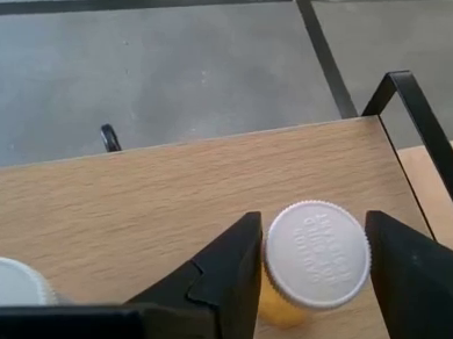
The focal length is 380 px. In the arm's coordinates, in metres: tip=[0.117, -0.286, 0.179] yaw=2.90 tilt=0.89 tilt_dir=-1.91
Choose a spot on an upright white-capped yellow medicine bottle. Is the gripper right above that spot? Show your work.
Upright white-capped yellow medicine bottle: at (313, 257)
Spot straight below the gripper: (319, 226)
Gap right in the picture ≈ -0.005 m
Gap up in the picture ≈ -0.014 m
Picture right, in the arm's axes = (cos(yaw), sin(yaw)) = (cos(2.90), sin(2.90)) = (-0.971, 0.239)
Picture up, in the arm's axes = (-sin(yaw), cos(yaw)) = (-0.239, -0.971)
Move = gap right × picture right + gap up × picture up = -0.005 × (-0.971, 0.239) + (-0.014) × (-0.239, -0.971) = (0.008, 0.012) m
New position = tip + move = (0.117, -0.286) + (0.008, 0.012) = (0.125, -0.274) m
Length of the move = √(0.008² + 0.012²) = 0.014 m
Lined up (within 0.02 m)? 0.014 < 0.02, so yes
